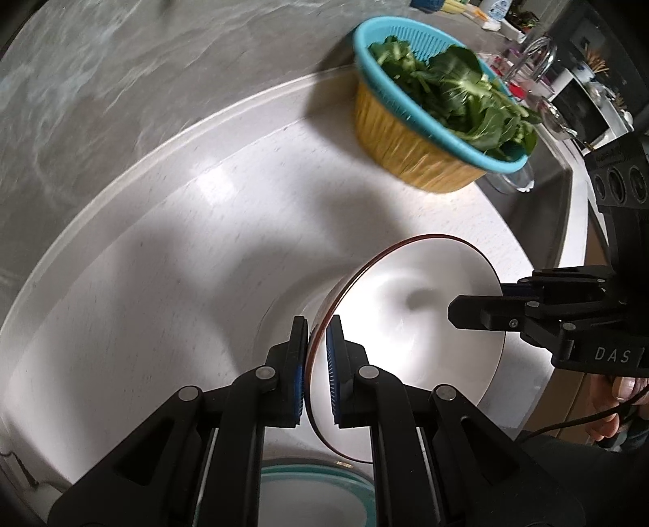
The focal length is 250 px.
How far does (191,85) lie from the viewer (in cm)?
18.4

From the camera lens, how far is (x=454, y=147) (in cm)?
20.6

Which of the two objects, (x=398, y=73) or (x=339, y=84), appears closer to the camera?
(x=398, y=73)

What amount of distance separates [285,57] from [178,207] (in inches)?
9.24

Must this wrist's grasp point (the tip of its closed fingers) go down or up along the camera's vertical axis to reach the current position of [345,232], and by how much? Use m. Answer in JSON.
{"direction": "up", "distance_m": 0.075}

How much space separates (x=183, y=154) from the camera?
245 millimetres

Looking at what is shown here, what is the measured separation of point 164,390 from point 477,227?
479 mm

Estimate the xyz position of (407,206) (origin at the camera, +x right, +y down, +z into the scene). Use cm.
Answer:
(12.1, -8.3, 32.2)

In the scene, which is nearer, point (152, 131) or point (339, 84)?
point (152, 131)

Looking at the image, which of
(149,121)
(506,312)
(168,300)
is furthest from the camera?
(168,300)

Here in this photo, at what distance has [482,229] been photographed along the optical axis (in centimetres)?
33.6

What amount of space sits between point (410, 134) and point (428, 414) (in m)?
0.275

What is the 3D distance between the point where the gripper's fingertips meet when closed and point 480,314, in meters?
0.101

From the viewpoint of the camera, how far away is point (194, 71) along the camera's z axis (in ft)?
0.559

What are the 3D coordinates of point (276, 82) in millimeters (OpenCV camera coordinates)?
(-55, -240, 261)

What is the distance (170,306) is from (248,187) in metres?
0.175

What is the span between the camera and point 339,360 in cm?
8.8

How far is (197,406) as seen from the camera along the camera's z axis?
2.38 inches

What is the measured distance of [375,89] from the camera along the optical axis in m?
0.222

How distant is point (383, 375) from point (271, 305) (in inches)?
7.76

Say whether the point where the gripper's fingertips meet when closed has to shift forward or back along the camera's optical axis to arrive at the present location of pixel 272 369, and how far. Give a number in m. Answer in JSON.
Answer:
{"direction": "back", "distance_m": 0.051}

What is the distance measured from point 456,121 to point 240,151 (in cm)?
28.2

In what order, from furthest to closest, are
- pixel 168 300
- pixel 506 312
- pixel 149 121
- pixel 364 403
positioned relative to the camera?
pixel 168 300, pixel 149 121, pixel 506 312, pixel 364 403

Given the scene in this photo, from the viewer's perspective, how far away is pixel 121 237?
26.0cm

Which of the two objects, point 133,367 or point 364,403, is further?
point 133,367

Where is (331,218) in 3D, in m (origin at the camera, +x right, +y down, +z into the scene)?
(0.016, -0.059, 0.302)

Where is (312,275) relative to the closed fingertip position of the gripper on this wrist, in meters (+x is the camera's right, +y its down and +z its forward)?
(-0.006, -0.026, 0.144)
